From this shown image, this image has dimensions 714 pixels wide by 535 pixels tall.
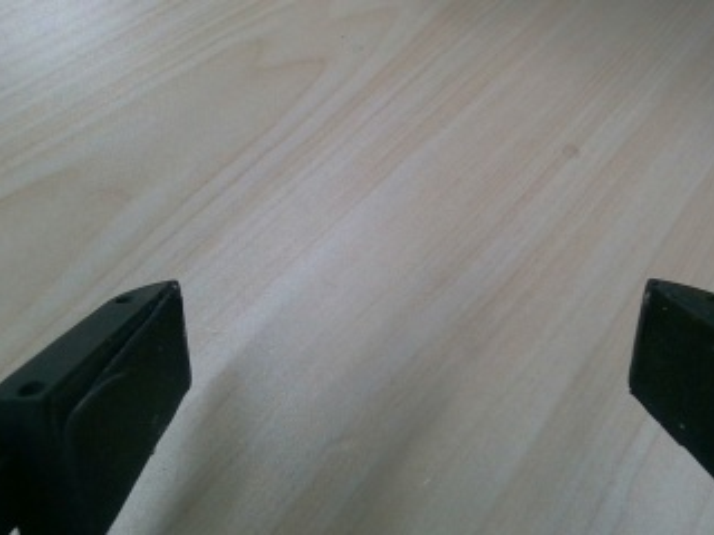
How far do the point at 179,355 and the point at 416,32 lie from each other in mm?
151

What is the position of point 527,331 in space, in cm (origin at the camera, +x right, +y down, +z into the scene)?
(5.0, 1.9, 14.1)

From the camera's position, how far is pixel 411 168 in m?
0.158

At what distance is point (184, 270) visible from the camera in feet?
0.444

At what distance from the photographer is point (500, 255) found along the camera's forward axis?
0.150 meters

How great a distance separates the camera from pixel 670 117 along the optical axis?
0.183 metres

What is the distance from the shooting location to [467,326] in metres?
0.139

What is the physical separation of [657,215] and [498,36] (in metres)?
0.089

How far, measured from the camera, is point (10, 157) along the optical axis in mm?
142

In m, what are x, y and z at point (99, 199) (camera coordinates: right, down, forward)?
(-0.075, -0.020, 0.140)

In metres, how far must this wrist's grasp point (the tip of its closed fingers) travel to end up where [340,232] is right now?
0.041

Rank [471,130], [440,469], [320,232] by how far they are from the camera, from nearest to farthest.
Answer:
1. [440,469]
2. [320,232]
3. [471,130]

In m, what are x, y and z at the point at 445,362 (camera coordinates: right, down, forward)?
(0.025, 0.026, 0.135)

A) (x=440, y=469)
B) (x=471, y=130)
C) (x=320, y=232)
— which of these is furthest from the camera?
(x=471, y=130)

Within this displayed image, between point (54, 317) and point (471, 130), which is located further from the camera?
point (471, 130)

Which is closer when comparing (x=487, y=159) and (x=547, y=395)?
(x=547, y=395)

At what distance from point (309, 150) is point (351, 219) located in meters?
0.028

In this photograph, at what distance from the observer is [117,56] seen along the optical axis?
0.160m

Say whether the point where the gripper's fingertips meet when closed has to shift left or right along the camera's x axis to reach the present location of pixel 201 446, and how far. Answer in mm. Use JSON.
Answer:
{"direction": "left", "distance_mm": 50}

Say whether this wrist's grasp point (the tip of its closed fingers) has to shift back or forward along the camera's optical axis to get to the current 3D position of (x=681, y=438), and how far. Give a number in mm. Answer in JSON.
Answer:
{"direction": "back", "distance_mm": 31}

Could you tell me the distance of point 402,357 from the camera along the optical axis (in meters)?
0.134

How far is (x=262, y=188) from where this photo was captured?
0.486 ft

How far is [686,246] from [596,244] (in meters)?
0.033

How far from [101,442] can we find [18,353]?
3.06 inches

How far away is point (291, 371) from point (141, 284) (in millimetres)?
48

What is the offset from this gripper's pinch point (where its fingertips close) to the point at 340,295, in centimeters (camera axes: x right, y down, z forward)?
(-1.6, 0.1, 2.6)
